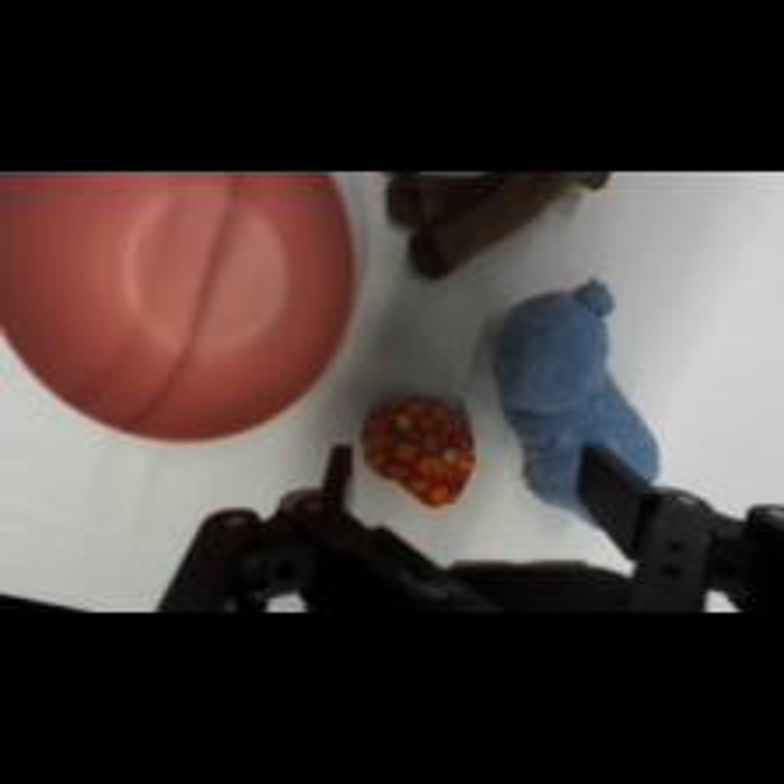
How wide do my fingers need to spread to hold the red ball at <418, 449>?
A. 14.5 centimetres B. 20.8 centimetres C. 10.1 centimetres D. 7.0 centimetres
D

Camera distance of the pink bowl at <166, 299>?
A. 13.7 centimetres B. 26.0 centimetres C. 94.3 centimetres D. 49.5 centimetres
B

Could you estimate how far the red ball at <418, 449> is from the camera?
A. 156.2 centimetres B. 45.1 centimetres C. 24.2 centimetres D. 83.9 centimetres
C

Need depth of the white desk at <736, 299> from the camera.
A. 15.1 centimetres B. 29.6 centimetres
B

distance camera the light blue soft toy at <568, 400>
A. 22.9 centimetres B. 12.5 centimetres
A

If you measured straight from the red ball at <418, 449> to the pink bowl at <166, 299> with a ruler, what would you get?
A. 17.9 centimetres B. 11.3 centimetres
A

